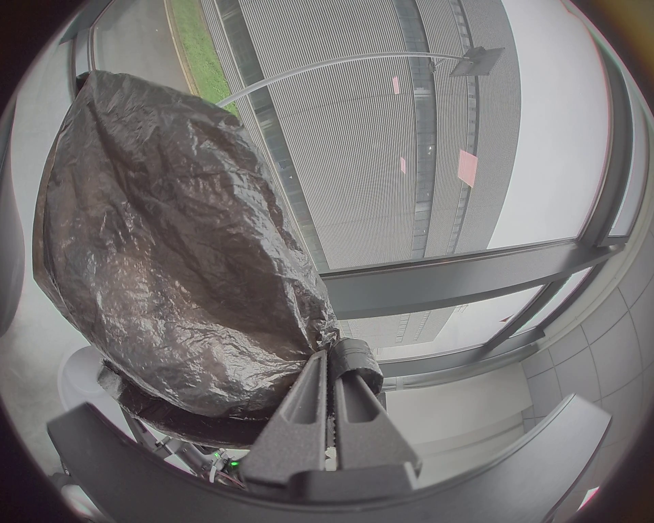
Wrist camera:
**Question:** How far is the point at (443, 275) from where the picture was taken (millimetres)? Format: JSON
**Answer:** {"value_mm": 565}

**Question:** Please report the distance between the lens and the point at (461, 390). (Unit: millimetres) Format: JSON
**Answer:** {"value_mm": 1486}

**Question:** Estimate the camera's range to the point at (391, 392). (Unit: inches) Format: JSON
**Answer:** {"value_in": 67.6}

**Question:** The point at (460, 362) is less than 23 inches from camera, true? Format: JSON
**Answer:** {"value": false}

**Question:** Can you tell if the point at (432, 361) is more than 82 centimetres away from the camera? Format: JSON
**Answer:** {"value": true}

